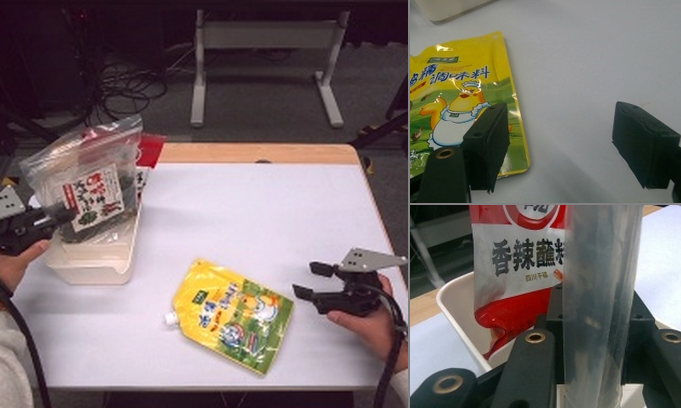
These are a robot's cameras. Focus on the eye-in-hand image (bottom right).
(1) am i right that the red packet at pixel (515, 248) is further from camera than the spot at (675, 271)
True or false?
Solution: False.
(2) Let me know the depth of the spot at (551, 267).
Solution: Around 23.0 centimeters.
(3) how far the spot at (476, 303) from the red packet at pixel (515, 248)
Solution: Around 5.7 centimeters.
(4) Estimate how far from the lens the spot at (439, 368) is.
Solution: Around 26.1 centimeters.
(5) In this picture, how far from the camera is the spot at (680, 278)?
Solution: Around 33.7 centimeters.
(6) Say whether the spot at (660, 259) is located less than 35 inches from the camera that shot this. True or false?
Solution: True.
